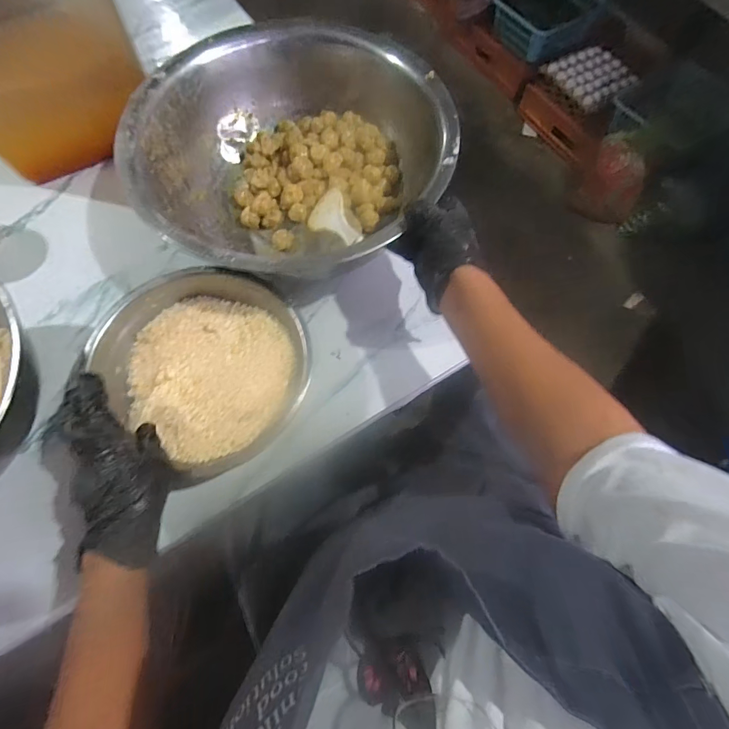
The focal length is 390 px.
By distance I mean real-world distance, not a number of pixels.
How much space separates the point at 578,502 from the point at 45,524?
0.53m

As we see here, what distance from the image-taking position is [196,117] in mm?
563

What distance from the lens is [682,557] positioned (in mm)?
194

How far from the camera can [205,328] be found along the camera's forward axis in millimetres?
490

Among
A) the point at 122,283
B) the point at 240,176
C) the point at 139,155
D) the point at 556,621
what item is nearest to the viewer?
the point at 556,621

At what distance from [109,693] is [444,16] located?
2.37m

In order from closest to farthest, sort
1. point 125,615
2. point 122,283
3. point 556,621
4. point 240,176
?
1. point 556,621
2. point 125,615
3. point 122,283
4. point 240,176

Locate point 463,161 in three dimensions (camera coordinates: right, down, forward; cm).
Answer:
(45.9, -93.8, 178.9)

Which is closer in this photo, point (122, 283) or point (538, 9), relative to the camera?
point (122, 283)

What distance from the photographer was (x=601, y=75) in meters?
1.44

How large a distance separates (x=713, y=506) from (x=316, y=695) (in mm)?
228

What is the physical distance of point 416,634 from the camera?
0.20m

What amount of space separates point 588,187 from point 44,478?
1674mm

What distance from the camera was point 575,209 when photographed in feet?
4.78

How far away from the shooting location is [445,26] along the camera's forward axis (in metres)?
1.74

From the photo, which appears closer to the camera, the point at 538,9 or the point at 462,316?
the point at 462,316

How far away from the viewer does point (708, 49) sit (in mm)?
1307

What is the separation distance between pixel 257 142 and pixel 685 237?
169.6cm

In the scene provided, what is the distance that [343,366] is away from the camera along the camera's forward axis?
499 mm

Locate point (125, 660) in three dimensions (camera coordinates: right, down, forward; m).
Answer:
(-0.177, 0.219, 0.286)

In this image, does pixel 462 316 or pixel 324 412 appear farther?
pixel 324 412

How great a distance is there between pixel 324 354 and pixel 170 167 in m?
0.33

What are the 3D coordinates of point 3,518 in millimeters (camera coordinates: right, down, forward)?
(-403, 172, 433)
